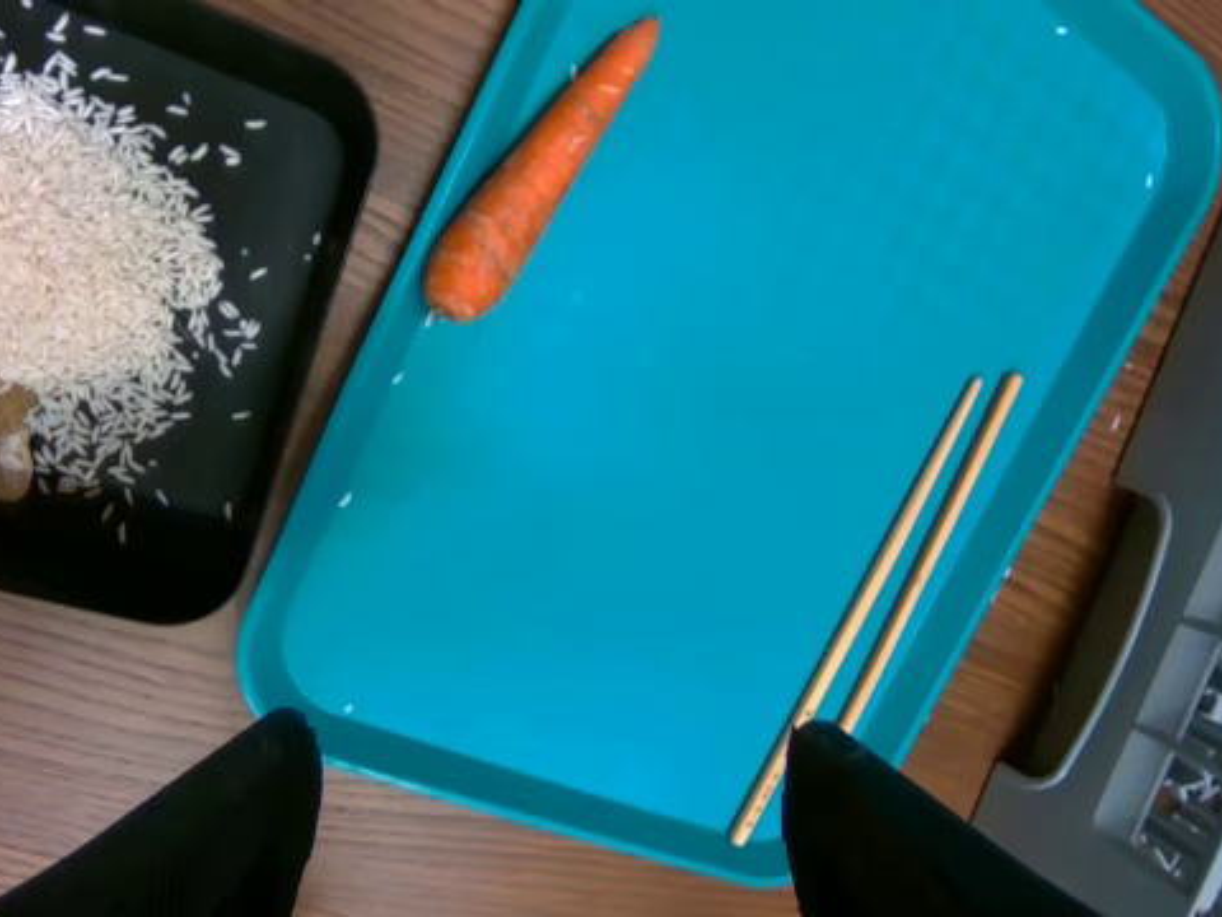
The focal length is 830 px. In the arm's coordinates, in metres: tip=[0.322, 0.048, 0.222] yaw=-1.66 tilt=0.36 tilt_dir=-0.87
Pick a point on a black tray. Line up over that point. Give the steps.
Black tray: at (34, 548)
Going straight down, the gripper lands at: (399, 429)
Offset right in the picture ≈ -0.126 m
Offset up in the picture ≈ -0.035 m
Picture right, in the arm's axes = (cos(yaw), sin(yaw)) = (cos(-1.66), sin(-1.66)) = (-0.089, -0.996)
Picture up, in the arm's axes = (-sin(yaw), cos(yaw)) = (0.996, -0.089)
Move = offset right × picture right + offset up × picture up = -0.126 × (-0.089, -0.996) + (-0.035) × (0.996, -0.089) = (-0.024, 0.129) m
Goal = tip + move = (0.322, 0.048) + (-0.024, 0.129) = (0.298, 0.177) m
Distance to move = √((-0.024)² + 0.129²) = 0.131 m
Already lined up (within 0.02 m)? 0.131 ≥ 0.02, so no
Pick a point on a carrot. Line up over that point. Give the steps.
Carrot: at (487, 243)
Going straight down, the gripper lands at: (399, 429)
Offset right in the picture ≈ 0.029 m
Offset up in the picture ≈ 0.068 m
Picture right, in the arm's axes = (cos(yaw), sin(yaw)) = (cos(-1.66), sin(-1.66)) = (-0.089, -0.996)
Picture up, in the arm's axes = (-sin(yaw), cos(yaw)) = (0.996, -0.089)
Move = offset right × picture right + offset up × picture up = 0.029 × (-0.089, -0.996) + 0.068 × (0.996, -0.089) = (0.065, -0.035) m
Goal = tip + move = (0.322, 0.048) + (0.065, -0.035) = (0.387, 0.013) m
Distance to move = √(0.065² + (-0.035)²) = 0.074 m
Already lined up (within 0.02 m)? 0.074 ≥ 0.02, so no
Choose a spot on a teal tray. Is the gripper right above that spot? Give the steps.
Teal tray: at (889, 202)
Going straight down, the gripper lands at: (399, 429)
Offset right in the picture ≈ 0.202 m
Offset up in the picture ≈ 0.088 m
Picture right, in the arm's axes = (cos(yaw), sin(yaw)) = (cos(-1.66), sin(-1.66)) = (-0.089, -0.996)
Picture up, in the arm's axes = (-sin(yaw), cos(yaw)) = (0.996, -0.089)
Move = offset right × picture right + offset up × picture up = 0.202 × (-0.089, -0.996) + 0.088 × (0.996, -0.089) = (0.070, -0.209) m
Goal = tip + move = (0.322, 0.048) + (0.070, -0.209) = (0.392, -0.161) m
Distance to move = √(0.070² + (-0.209)²) = 0.220 m
Lined up (within 0.02 m)? 0.220 ≥ 0.02, so no
